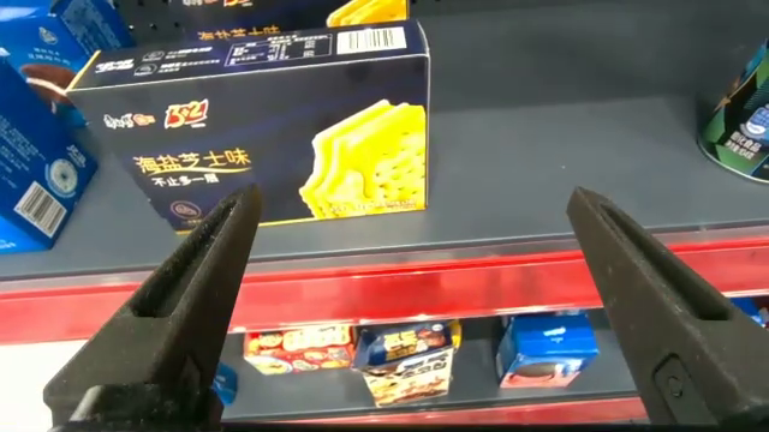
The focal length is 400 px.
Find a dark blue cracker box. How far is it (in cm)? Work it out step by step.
Pixel: (266, 132)
Endpoints: (106, 144), (426, 114)
Span in pixels = √((426 − 106)² + (144 − 114)²) = 321 px
True span ≈ 15.5 cm
Distance = focal length × true span ÷ span in pixels = 400 × 15.5 ÷ 321 = 19.3 cm
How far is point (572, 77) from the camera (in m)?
0.317
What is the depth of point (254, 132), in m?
0.188
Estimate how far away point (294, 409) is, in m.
0.548
